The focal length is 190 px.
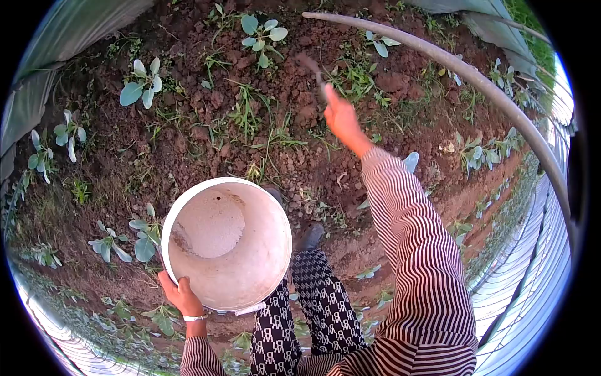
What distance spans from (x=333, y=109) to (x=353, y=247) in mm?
829

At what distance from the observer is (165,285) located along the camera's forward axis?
283mm

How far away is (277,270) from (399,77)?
2.666ft

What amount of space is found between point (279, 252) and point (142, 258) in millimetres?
580

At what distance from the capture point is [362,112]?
717 millimetres

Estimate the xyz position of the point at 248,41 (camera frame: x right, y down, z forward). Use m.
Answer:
(-0.109, -0.365, 0.405)

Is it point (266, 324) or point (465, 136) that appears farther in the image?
point (465, 136)

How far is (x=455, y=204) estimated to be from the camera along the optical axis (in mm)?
1030

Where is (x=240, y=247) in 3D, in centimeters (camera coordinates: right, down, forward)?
(-17.1, 23.6, 62.2)

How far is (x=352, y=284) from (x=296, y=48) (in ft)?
4.85

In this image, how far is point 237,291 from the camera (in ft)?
1.41

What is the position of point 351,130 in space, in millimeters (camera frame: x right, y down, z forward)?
(140, -109, 407)

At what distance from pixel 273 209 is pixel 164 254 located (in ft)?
0.92

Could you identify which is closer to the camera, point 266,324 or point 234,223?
point 266,324

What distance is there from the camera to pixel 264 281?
1.476 ft

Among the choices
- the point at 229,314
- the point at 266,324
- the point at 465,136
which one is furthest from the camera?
the point at 229,314

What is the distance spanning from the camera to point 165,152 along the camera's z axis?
0.61 metres

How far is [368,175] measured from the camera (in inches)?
14.67

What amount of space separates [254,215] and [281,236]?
0.13 m

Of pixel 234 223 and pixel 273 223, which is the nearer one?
pixel 273 223

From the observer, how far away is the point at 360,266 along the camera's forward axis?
3.357ft

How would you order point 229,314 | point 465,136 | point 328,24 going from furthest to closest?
point 229,314 > point 465,136 > point 328,24

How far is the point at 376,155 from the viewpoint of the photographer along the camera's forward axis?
0.36 metres
